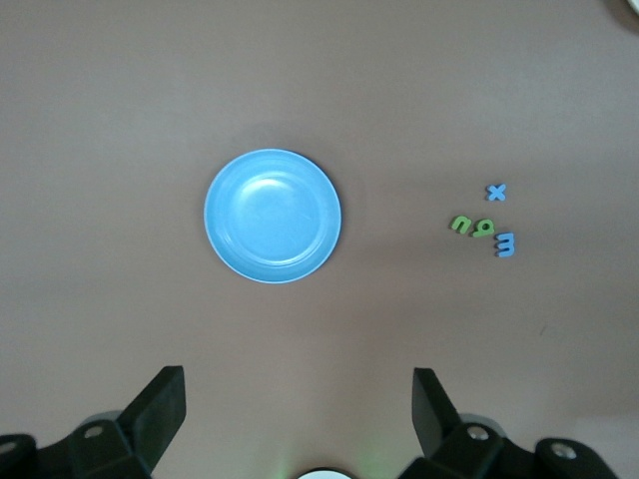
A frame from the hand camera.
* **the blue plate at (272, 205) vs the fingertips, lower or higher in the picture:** higher
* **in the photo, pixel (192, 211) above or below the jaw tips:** above
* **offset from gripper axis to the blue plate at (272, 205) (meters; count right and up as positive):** -0.066, 0.083
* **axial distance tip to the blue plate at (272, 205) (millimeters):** 426
